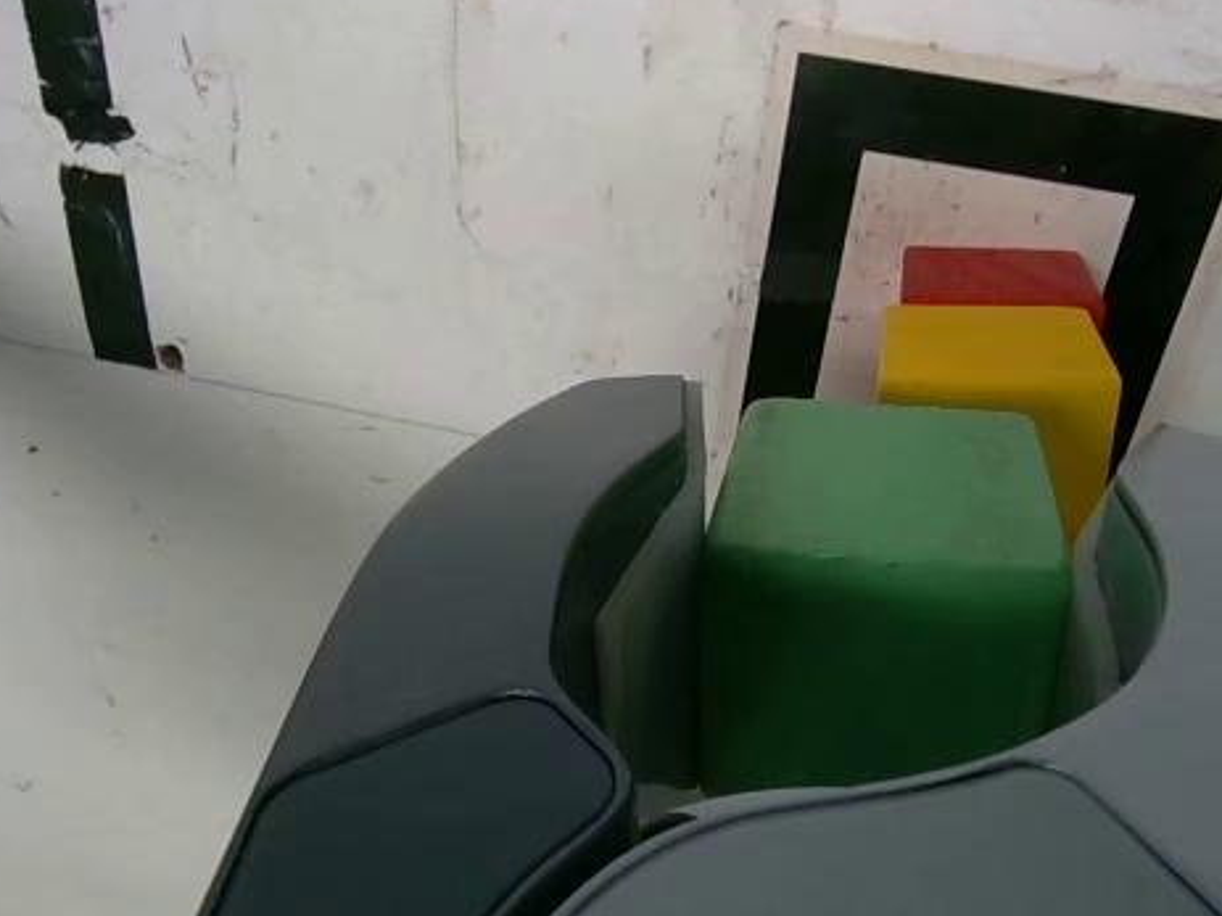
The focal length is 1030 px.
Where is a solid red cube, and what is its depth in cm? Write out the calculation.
Position in the image: (998, 278)
Opposite edges: (904, 264), (1103, 294)
Size in pixels = sqrt((1103 - 904)^2 + (294 - 264)^2) = 201 px
Actual size: about 4.2 cm
Distance from the camera = focal length * actual size / size in pixels = 1030 * 4.2 / 201 = 21.5 cm
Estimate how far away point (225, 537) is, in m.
0.330
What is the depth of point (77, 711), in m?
0.388
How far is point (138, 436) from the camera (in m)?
0.315
